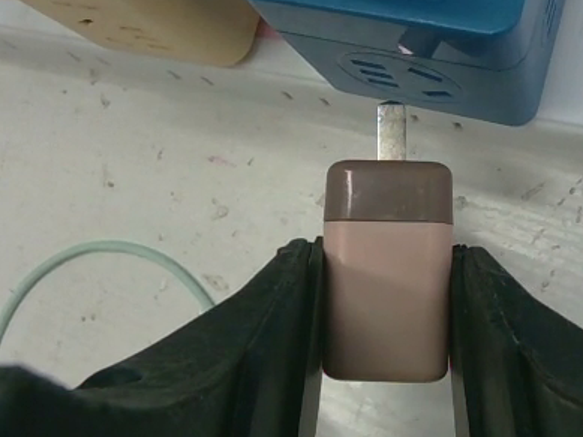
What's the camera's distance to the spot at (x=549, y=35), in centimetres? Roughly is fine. 14
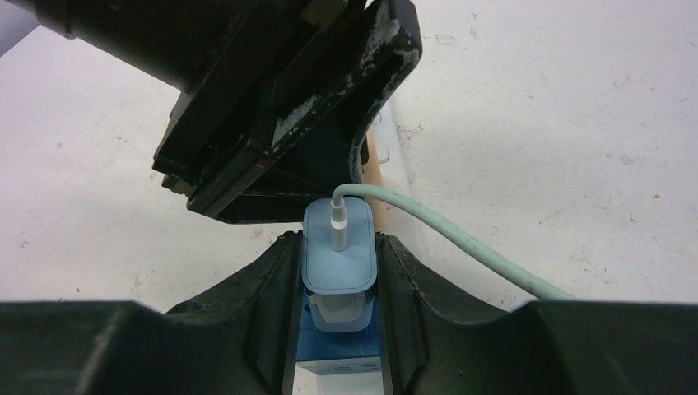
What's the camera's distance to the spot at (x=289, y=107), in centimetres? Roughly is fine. 10
